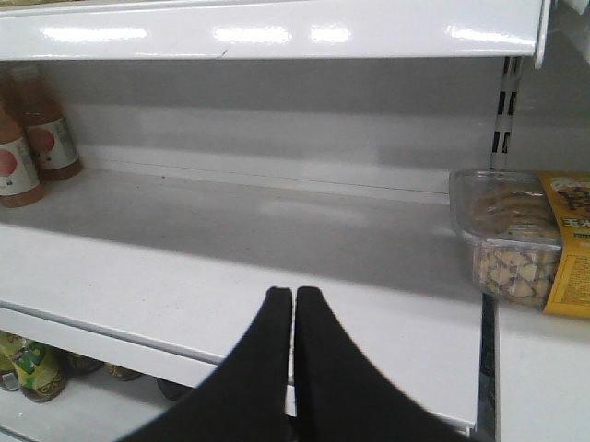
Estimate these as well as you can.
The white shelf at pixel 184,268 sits 55.9 centimeters from the camera.
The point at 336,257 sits 55.0 centimeters from the camera.
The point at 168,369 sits 44.3 centimeters from the camera.
